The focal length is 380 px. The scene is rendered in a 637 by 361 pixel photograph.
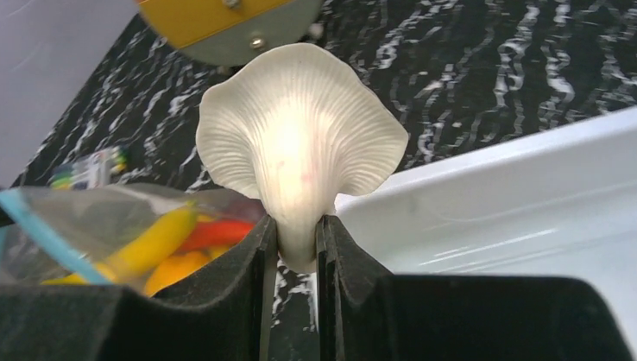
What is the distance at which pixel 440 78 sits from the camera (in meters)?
0.477

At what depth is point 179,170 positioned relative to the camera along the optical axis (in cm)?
55.8

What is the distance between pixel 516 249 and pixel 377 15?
1.240 feet

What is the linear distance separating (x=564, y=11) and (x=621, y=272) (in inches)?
12.53

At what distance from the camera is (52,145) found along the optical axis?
2.244 ft

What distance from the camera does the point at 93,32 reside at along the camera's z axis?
737 millimetres

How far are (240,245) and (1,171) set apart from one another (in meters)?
0.815

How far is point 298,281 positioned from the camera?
0.433 metres

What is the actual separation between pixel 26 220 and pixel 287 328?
27.0 cm

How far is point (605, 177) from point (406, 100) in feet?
0.765

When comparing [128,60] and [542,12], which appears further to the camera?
[128,60]

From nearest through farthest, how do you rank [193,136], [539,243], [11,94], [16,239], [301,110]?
[301,110]
[16,239]
[539,243]
[193,136]
[11,94]

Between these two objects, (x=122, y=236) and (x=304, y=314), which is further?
(x=304, y=314)

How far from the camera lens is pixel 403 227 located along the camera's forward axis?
327 millimetres

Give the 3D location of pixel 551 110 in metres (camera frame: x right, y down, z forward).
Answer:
(0.261, -0.078, 0.415)

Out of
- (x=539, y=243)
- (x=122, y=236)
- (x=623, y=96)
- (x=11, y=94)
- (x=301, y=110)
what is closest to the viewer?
(x=301, y=110)

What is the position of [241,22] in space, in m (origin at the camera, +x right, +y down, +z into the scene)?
(-0.103, -0.210, 0.495)

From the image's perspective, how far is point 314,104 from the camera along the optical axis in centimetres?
13.4

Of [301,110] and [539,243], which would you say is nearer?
[301,110]

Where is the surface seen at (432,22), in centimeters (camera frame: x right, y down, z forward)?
(15.9, -22.0, 51.5)

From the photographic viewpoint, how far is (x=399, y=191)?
28.2 cm

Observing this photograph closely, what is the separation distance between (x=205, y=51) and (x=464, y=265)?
43.6cm

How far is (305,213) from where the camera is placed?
0.435ft
